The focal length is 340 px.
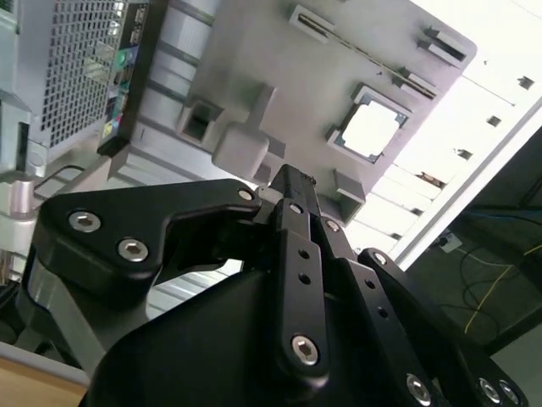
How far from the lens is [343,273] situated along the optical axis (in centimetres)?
10.1

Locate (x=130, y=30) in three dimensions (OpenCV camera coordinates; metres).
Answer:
(-0.115, -0.141, 0.274)

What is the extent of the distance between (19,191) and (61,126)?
0.052 meters

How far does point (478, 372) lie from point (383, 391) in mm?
34

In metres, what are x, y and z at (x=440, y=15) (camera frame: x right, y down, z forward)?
(0.147, -0.159, 0.284)

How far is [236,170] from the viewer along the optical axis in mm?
214

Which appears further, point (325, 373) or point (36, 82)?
point (36, 82)

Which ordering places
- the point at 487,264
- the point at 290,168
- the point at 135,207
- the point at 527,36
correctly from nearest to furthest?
the point at 135,207 → the point at 290,168 → the point at 527,36 → the point at 487,264

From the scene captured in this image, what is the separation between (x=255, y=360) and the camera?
0.218ft

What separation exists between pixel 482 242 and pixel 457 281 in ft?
0.775

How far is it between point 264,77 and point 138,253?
278mm

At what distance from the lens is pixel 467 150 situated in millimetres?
345

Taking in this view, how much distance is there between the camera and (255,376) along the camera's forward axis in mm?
63

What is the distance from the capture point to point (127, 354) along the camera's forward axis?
57 millimetres

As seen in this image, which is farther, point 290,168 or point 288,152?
point 288,152

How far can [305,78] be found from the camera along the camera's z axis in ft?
1.035

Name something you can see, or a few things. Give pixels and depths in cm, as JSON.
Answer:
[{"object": "cpu", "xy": [372, 127], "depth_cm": 31.9}, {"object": "grey fixture tray", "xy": [279, 68], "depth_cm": 31.3}]

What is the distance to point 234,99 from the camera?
331mm
